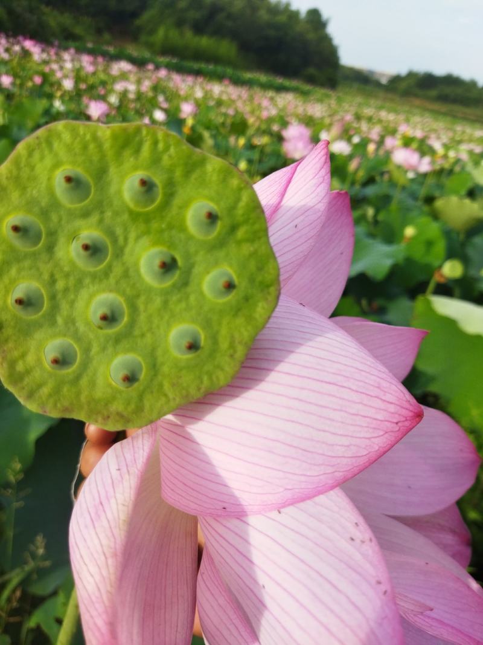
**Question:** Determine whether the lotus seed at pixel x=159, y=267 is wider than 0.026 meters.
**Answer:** No

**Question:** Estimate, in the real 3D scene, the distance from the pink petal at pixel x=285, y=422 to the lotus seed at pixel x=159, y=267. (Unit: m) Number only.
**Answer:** 0.064

